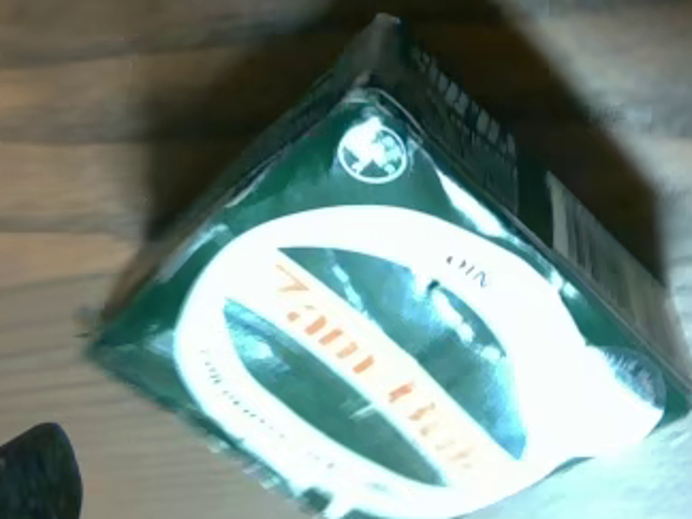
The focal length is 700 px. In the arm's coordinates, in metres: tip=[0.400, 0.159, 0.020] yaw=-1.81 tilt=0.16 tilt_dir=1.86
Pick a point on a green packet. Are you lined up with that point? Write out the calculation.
Green packet: pixel (391, 317)
Where the gripper would land: (409, 440)
Offset right in the picture ≈ -0.002 m
Offset up in the picture ≈ 0.022 m
Picture right, in the arm's axes = (cos(yaw), sin(yaw)) = (cos(-1.81), sin(-1.81)) = (-0.237, -0.972)
Picture up, in the arm's axes = (-sin(yaw), cos(yaw)) = (0.972, -0.237)
Move = offset right × picture right + offset up × picture up = -0.002 × (-0.237, -0.972) + 0.022 × (0.972, -0.237) = (0.022, -0.003) m
Goal = tip + move = (0.400, 0.159) + (0.022, -0.003) = (0.422, 0.156) m
Length of the move = √(0.022² + (-0.003)²) = 0.022 m
Lined up (within 0.02 m)? 0.022 ≥ 0.02, so no
